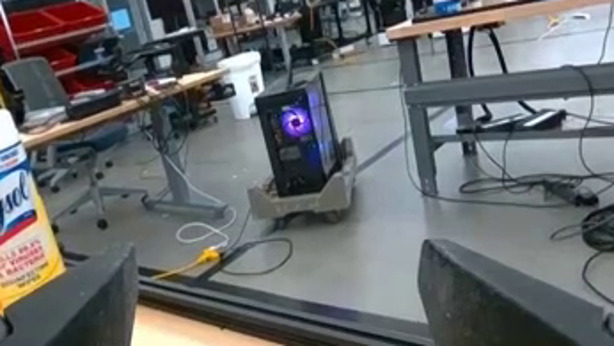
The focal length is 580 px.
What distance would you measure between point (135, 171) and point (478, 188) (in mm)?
2328

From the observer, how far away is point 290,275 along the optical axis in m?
2.250

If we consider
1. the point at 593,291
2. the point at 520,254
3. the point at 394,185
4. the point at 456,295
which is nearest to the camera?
the point at 456,295

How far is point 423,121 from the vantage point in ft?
8.636

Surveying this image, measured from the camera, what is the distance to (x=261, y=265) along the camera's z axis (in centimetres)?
237.7

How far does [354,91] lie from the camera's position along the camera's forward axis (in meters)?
5.010

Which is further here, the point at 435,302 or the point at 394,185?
the point at 394,185

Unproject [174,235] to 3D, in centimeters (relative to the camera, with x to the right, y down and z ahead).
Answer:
(-67.1, 31.4, 286.7)

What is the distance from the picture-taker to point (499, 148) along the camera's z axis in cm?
307.1

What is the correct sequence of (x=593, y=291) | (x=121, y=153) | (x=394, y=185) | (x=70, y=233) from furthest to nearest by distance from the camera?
(x=121, y=153), (x=70, y=233), (x=394, y=185), (x=593, y=291)

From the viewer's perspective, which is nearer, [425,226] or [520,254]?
[520,254]

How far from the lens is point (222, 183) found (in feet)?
11.177

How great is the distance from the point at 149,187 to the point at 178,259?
104.0 cm

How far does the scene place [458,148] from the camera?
3194 millimetres

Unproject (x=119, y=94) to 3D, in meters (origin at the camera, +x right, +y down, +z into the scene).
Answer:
(-0.863, -0.360, 2.570)

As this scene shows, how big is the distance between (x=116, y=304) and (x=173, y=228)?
116.26 inches

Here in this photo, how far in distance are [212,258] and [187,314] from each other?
2053 mm

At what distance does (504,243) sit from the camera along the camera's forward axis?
2.201 meters

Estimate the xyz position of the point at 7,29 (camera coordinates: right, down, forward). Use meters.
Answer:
(-2.256, -1.089, 4.077)

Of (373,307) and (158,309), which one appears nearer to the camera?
(158,309)

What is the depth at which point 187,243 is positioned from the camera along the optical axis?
8.905ft

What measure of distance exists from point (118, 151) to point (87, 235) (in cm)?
134.2

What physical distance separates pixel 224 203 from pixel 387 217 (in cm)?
92.8
